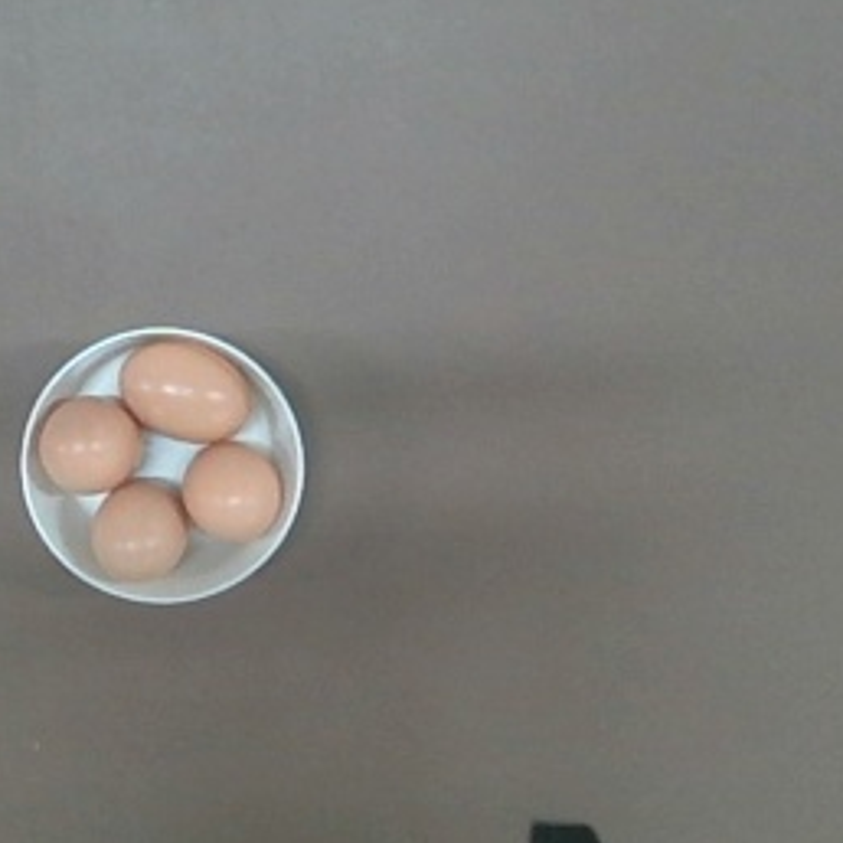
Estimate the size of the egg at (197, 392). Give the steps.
True size ≈ 5.4 cm
Edge pixels: (122, 392), (249, 392)
Apparent size = 249 − 122 = 127 px
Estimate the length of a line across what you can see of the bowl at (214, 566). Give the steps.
True size ≈ 12.1 cm
Edge pixels: (21, 465), (302, 465)
Apparent size = 302 − 21 = 281 px
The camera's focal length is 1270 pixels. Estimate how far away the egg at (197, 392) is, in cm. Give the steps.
Depth = focal length × true size ÷ apparent size = 1270 × 5.4 ÷ 127 = 54.0 cm
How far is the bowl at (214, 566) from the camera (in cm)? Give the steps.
Depth = focal length × true size ÷ apparent size = 1270 × 12.1 ÷ 281 = 54.7 cm
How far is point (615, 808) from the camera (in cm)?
61.1
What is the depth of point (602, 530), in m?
0.589
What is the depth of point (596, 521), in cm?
58.9
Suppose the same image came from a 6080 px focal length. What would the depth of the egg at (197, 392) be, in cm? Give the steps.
Depth = focal length × true size ÷ apparent size = 6080 × 5.4 ÷ 127 = 258.5 cm
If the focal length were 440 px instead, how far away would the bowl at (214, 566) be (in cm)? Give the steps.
Depth = focal length × true size ÷ apparent size = 440 × 12.1 ÷ 281 = 18.9 cm
